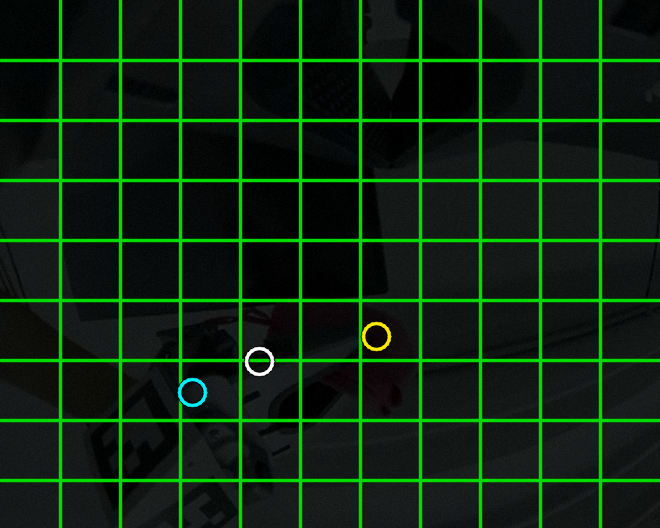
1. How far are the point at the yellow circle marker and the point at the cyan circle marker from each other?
0.130 meters.
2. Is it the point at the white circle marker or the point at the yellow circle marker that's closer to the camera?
The point at the white circle marker.
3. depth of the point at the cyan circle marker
0.119 meters.
